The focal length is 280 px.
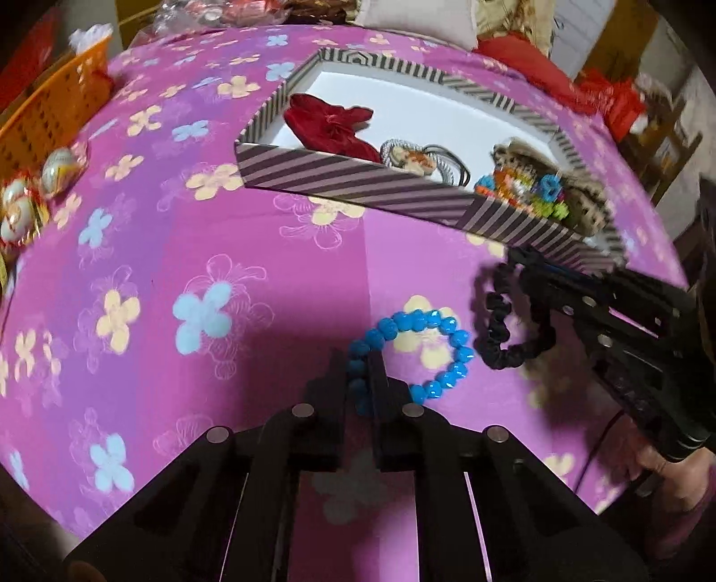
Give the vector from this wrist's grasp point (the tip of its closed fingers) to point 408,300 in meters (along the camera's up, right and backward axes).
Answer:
(0.031, 0.030, -0.020)

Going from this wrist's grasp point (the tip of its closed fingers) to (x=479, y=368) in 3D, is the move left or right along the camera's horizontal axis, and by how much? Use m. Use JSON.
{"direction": "right", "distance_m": 0.071}

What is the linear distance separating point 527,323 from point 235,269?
184 mm

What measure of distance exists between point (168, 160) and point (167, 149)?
0.063 ft

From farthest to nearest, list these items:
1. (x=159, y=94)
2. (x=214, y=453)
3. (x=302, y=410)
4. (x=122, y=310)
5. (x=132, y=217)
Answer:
(x=159, y=94)
(x=132, y=217)
(x=122, y=310)
(x=302, y=410)
(x=214, y=453)

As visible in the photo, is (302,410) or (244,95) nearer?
(302,410)

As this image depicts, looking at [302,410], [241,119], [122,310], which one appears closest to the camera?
[302,410]

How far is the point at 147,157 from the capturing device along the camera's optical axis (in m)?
0.172

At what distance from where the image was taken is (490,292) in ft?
0.487

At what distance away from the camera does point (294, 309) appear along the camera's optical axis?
0.140 metres

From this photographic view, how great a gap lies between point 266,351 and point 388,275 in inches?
3.07

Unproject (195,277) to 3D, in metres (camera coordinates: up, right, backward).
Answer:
(0.009, -0.090, -0.138)

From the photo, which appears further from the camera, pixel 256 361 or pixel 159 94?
pixel 159 94

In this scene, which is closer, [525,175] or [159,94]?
[525,175]

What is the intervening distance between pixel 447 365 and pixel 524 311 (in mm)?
72

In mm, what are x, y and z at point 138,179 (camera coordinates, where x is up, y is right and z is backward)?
(93, -177, -161)

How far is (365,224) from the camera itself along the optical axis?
0.168 m

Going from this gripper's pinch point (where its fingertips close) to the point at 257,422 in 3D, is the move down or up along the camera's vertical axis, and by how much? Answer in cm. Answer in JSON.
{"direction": "down", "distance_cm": 2.6}

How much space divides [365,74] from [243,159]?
229mm

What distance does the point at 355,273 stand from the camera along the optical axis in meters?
0.153

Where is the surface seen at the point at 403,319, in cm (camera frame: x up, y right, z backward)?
(-1.4, 2.5, -14.1)

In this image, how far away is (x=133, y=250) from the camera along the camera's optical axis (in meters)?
0.138

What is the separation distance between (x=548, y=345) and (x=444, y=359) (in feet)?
0.239

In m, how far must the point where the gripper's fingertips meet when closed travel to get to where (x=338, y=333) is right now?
0.018

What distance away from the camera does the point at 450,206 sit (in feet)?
0.513

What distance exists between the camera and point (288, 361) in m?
0.129

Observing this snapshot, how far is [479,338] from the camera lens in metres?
0.148
